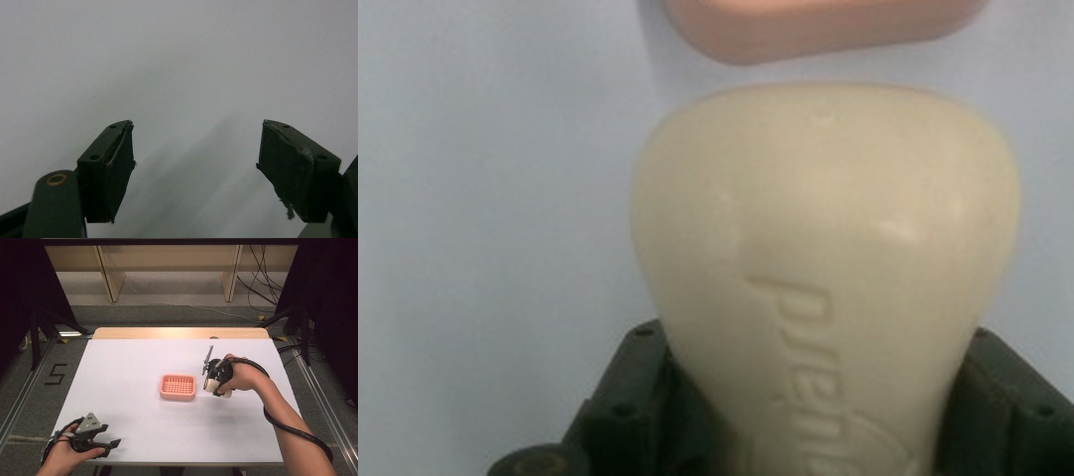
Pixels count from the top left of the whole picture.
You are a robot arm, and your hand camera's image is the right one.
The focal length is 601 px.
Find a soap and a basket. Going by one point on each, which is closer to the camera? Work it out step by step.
Soap: at (828, 306), depth ~ 7.5 cm
Basket: at (813, 22), depth ~ 13.6 cm
Compare the depths: 7.5 < 13.6
Closer: soap
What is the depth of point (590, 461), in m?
0.069
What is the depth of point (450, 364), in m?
0.165
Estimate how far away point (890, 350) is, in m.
0.077
